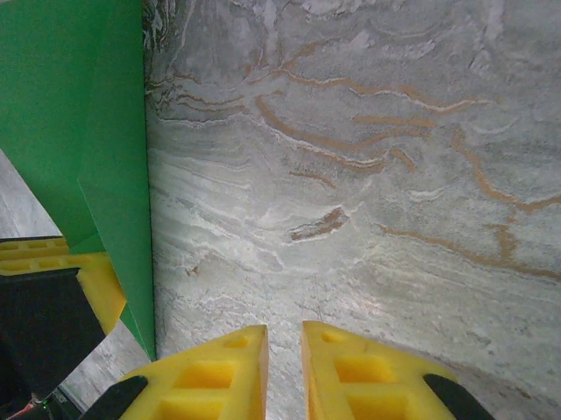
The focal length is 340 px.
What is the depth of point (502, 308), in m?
0.08
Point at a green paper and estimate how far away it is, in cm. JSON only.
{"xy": [102, 206], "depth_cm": 15.5}
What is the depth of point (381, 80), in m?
0.09
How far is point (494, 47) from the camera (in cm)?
7.3
